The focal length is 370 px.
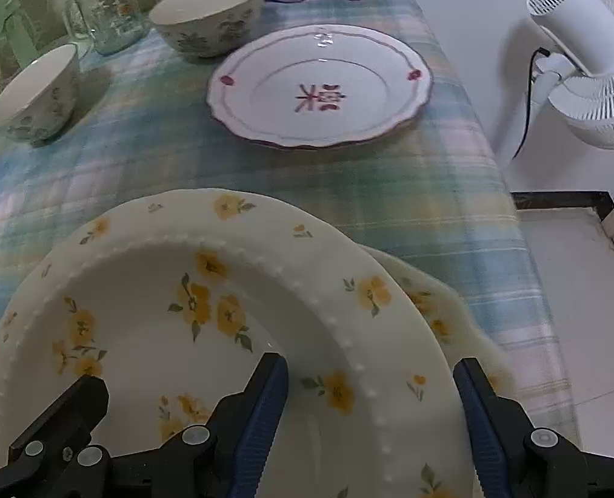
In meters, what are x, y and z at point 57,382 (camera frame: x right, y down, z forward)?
(-0.114, 0.056, 0.131)

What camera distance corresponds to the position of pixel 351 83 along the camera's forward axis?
0.298 meters

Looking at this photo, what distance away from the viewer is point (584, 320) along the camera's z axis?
0.855 meters

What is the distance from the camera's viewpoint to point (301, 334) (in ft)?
0.386

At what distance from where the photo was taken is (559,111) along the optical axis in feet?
1.451

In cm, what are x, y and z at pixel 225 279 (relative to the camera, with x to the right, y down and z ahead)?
(-2.9, 1.1, 13.2)

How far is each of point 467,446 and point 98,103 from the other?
441 mm

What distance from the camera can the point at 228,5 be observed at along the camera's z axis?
0.343 meters

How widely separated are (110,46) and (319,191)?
0.389 meters

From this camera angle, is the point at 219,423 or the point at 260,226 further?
the point at 260,226

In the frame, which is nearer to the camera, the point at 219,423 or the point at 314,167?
the point at 219,423

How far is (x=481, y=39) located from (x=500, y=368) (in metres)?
0.629

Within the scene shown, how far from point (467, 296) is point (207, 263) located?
0.487 feet

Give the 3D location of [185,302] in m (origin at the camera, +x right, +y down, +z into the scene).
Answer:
(-0.048, 0.020, 0.140)

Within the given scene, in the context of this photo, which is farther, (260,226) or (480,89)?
(480,89)

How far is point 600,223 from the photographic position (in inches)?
39.04

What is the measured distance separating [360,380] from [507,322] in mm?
137

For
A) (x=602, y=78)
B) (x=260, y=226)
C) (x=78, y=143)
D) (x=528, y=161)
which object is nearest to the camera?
(x=260, y=226)

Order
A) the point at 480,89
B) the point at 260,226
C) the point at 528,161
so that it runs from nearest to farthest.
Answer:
1. the point at 260,226
2. the point at 480,89
3. the point at 528,161

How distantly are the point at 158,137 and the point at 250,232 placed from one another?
0.734 ft

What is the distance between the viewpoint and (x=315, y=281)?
0.116 meters

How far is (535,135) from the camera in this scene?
762 mm

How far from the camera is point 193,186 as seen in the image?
26.5cm
